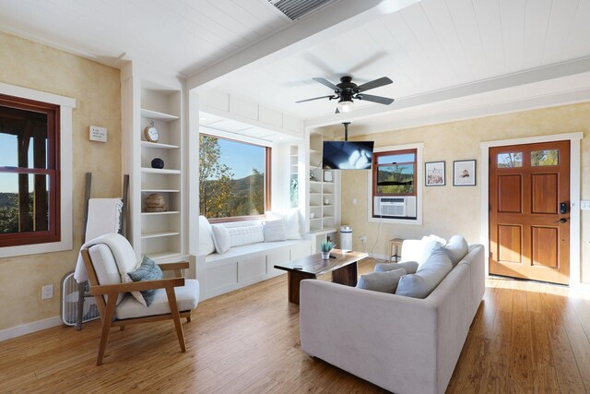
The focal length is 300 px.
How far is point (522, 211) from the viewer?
423 centimetres

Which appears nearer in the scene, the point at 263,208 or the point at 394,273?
the point at 394,273

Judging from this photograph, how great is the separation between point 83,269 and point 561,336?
4087mm

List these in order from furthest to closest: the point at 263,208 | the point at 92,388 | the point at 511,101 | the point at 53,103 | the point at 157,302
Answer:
the point at 263,208
the point at 511,101
the point at 53,103
the point at 157,302
the point at 92,388

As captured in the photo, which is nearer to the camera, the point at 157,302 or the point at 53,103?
the point at 157,302

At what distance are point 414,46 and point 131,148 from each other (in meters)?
2.90

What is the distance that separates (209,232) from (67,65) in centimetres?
231

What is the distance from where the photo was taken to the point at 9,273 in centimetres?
254

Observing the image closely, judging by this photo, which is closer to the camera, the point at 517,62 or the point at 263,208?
the point at 517,62

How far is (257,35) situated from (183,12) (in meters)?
0.60

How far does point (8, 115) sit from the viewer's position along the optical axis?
2582 millimetres

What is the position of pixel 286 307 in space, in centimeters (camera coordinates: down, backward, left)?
(122, -329, 10)

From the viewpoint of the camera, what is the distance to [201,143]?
4402mm

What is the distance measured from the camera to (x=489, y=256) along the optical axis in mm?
4527

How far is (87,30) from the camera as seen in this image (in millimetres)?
2488

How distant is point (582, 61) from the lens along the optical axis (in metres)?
2.89

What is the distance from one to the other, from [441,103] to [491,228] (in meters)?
2.04

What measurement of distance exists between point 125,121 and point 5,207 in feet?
4.14

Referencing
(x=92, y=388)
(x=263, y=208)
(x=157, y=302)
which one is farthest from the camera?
(x=263, y=208)

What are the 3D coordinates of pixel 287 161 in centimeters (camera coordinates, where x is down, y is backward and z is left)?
(-65, -553, 15)

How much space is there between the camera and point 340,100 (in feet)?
11.1

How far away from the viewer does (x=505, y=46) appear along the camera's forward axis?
2.68 metres

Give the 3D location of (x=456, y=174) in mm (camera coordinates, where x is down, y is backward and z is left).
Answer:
(-356, -4789, -2603)
